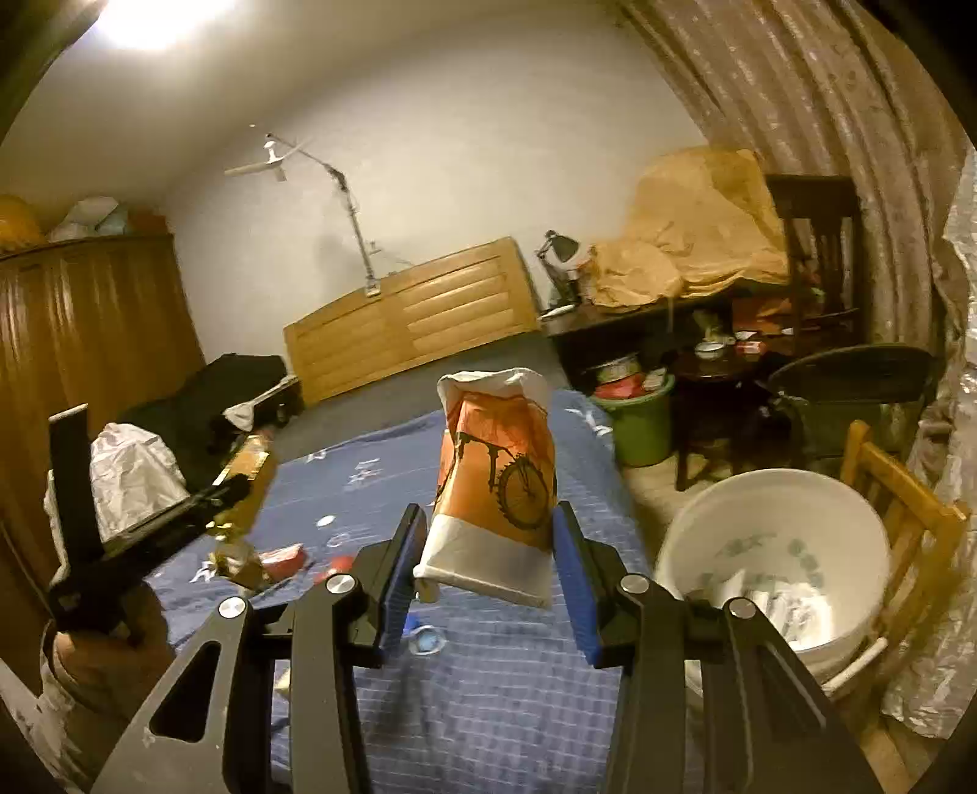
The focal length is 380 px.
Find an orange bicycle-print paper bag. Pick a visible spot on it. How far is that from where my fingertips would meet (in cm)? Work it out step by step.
Where the fingertips would meet: pixel (491, 520), depth ≈ 12.9 cm
Orange bicycle-print paper bag: pixel (490, 539), depth ≈ 10.8 cm
Ahead = object depth − fingertip depth = 10.8 − 12.9 = -2.1 cm
Right of the fingertips ≈ -0.1 cm
Down from the fingertips ≈ 0.0 cm
Distance = √(ahead² + right² + down²) = √((-2.1)² + (-0.1)² + 0.0²) = 2.1 cm
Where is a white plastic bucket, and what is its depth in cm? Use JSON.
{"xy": [788, 524], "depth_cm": 34.8}
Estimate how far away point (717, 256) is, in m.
1.158
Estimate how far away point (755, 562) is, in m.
0.385
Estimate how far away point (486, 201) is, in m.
1.828
